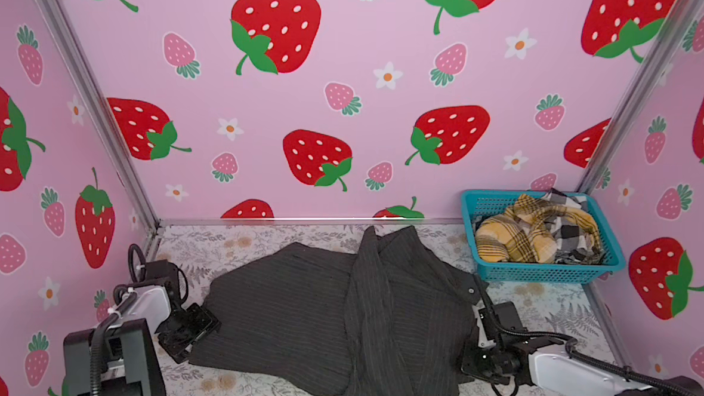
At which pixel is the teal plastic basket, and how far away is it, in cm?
(476, 203), 118.1 cm
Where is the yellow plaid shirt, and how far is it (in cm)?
(519, 234), 106.5 cm
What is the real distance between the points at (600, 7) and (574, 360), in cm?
70.2
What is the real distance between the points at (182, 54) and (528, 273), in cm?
92.7
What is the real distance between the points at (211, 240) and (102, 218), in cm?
27.1
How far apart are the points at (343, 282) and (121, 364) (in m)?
0.64
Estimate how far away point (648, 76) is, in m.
0.92
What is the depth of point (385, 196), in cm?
119.8
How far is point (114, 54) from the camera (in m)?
0.91
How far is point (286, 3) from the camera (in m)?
0.84
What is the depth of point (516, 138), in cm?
108.4
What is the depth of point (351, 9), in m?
0.85
